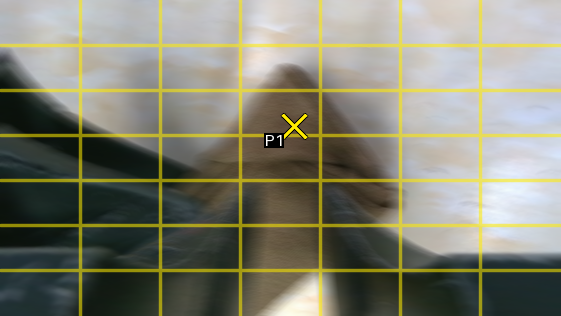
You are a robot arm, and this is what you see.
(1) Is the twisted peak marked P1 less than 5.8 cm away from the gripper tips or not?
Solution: yes
